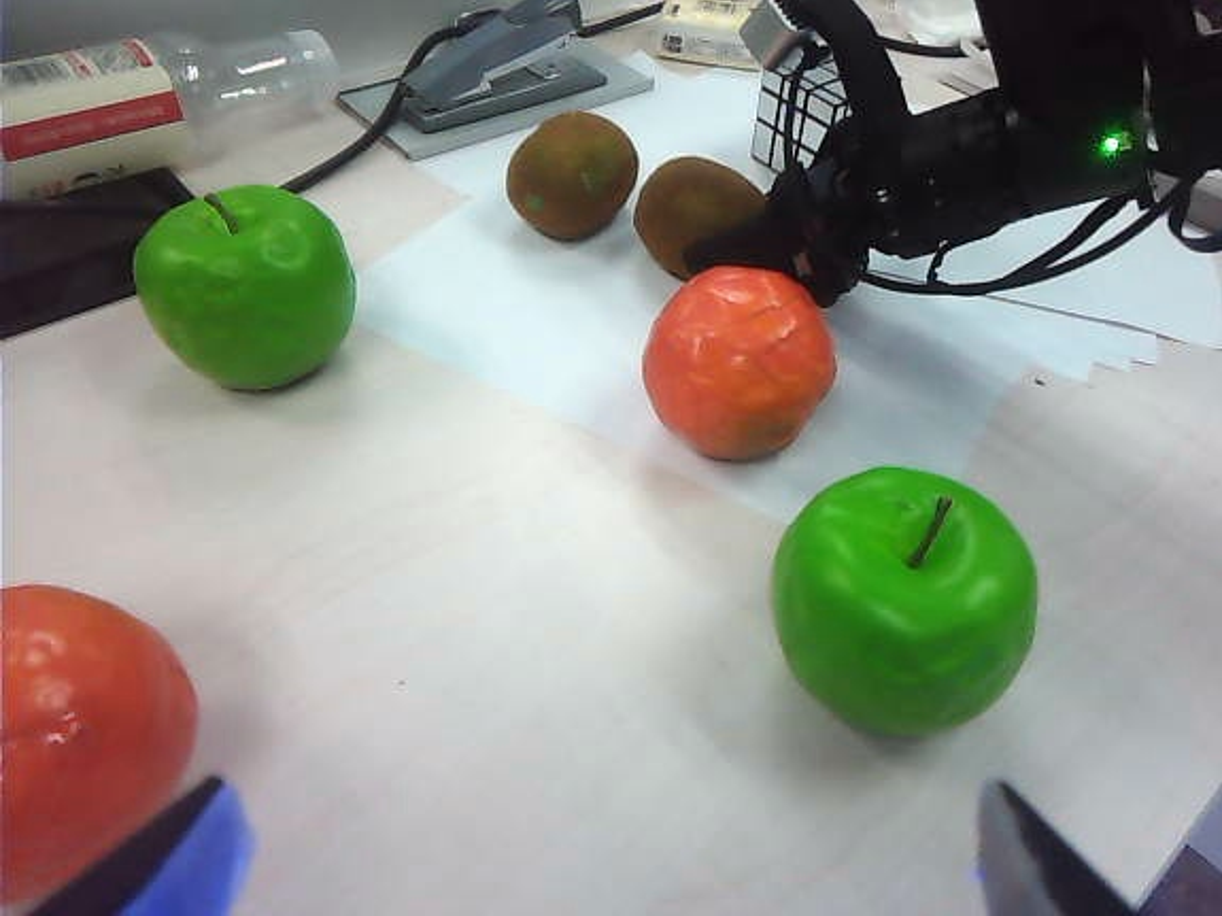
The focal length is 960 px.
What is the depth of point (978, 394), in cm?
44.5
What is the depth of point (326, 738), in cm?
29.9
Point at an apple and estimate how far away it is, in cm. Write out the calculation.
Position in the image: (904, 574)
Edge pixels: (904, 468), (904, 734)
Size in pixels = 734 - 468 = 266 px
True size ≈ 8.0 cm
Depth = focal length · true size / size in pixels = 960 · 8.0 / 266 = 28.9 cm
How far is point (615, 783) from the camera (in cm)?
29.6
